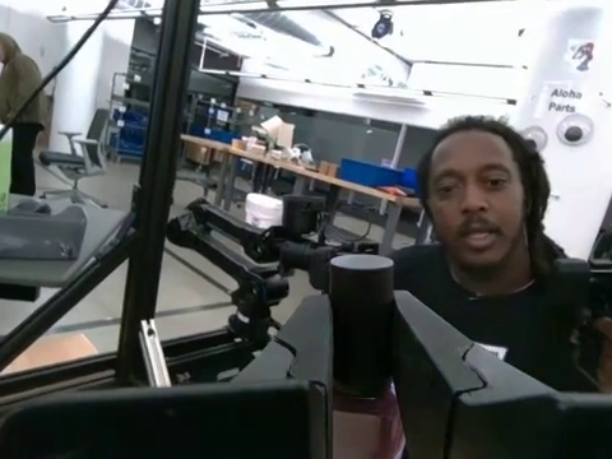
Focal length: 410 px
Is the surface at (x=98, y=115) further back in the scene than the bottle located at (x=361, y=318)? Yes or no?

yes

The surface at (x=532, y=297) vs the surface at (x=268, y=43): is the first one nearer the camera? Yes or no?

yes

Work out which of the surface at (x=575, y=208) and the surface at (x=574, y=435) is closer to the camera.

the surface at (x=574, y=435)

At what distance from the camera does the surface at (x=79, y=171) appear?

about 406cm

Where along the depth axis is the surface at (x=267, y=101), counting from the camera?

about 518cm

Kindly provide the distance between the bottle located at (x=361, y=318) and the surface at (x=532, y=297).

about 61cm

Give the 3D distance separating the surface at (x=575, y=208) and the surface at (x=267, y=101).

about 390cm

